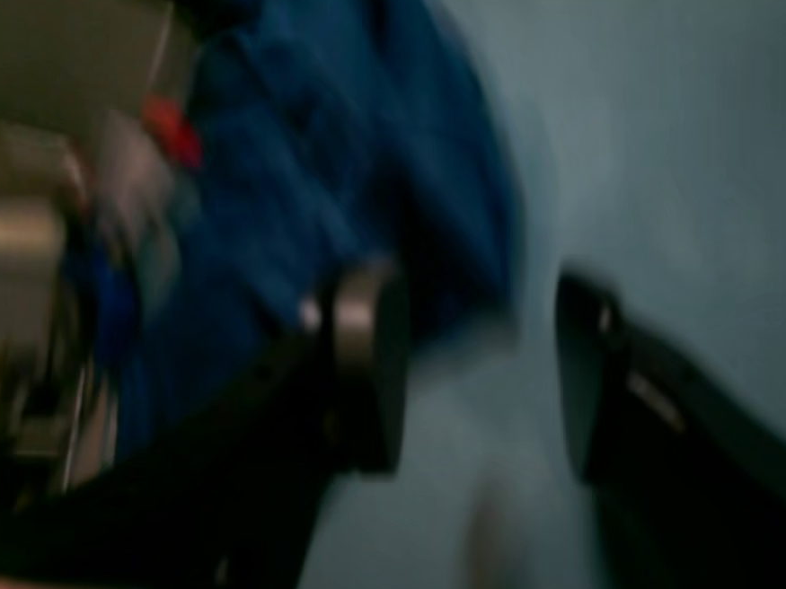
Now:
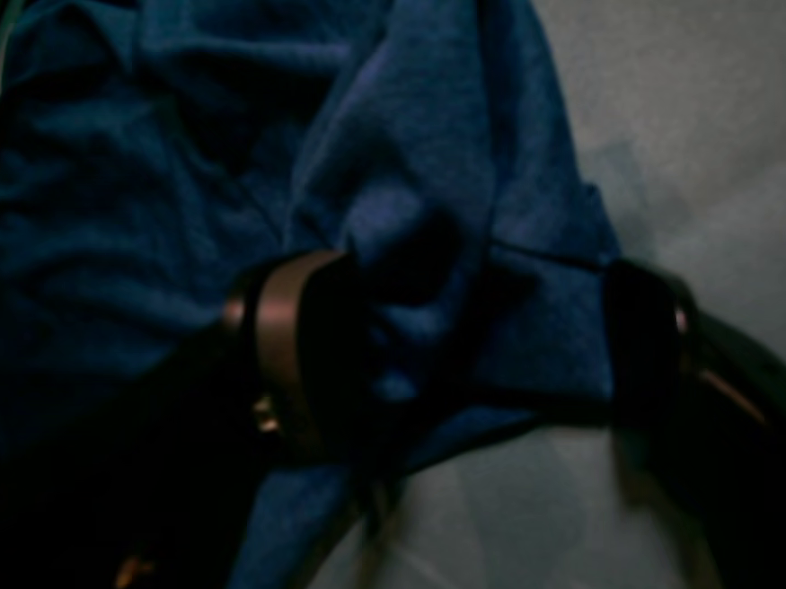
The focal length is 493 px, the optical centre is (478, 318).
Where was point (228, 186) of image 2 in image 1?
[321, 178]
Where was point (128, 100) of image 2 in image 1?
[272, 132]
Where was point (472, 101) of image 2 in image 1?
[425, 77]
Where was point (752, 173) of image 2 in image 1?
[606, 113]
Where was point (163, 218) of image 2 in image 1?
[283, 208]
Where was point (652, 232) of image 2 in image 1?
[549, 161]
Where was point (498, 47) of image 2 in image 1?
[445, 47]
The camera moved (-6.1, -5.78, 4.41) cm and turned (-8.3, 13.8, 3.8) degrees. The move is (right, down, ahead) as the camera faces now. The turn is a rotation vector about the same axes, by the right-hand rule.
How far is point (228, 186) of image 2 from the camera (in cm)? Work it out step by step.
In image 1: (321, 178)
Lens distortion: small
Corrected for the turn = (321, 178) rotated by (8.3, -13.8, -3.8) degrees = (148, 91)
Parallax in y = 91 − 186 = -95 px
Pixels from centre = 91 − 318 = -227 px
Depth = (focal length × move down − pixels from centre × move ahead) ÷ parallax = (493 × (-5.78) − (-227) × 4.41) ÷ (-95) = (-2849.54 − (-1001.07)) ÷ (-95) = -1848.47 ÷ (-95) = 19.5 cm
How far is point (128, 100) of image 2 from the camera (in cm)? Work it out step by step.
In image 1: (272, 132)
Lens distortion: small
Corrected for the turn = (272, 132) rotated by (8.3, -13.8, -3.8) degrees = (71, 29)
Parallax in y = 29 − 100 = -71 px
Pixels from centre = 29 − 318 = -289 px
Depth = (focal length × move down − pixels from centre × move ahead) ÷ parallax = (493 × (-5.78) − (-289) × 4.41) ÷ (-71) = (-2849.54 − (-1274.49)) ÷ (-71) = -1575.05 ÷ (-71) = 22.2 cm
